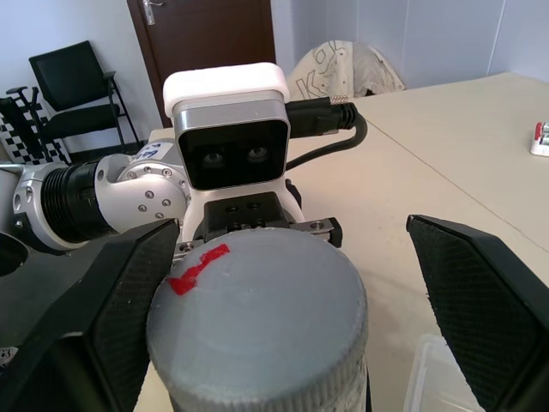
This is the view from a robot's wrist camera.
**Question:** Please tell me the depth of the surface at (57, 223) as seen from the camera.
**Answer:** roughly 22.8 centimeters

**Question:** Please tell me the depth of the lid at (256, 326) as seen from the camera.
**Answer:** roughly 6.9 centimeters

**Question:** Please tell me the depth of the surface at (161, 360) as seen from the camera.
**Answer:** roughly 6.8 centimeters

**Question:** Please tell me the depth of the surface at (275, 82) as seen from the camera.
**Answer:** roughly 12.5 centimeters

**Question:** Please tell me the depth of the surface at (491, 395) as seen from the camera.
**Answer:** roughly 6.7 centimeters

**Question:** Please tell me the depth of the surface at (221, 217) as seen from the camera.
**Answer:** roughly 14.7 centimeters

